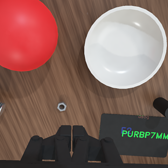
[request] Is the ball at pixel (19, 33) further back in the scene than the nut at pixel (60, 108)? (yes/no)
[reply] no
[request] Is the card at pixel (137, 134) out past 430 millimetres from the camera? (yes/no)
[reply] no
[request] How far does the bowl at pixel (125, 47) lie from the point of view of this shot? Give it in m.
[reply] 0.196 metres
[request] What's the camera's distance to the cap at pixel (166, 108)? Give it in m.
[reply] 0.189 metres
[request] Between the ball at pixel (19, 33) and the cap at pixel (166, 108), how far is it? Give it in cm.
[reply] 15.7 centimetres
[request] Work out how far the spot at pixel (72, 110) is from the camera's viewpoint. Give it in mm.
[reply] 214 millimetres
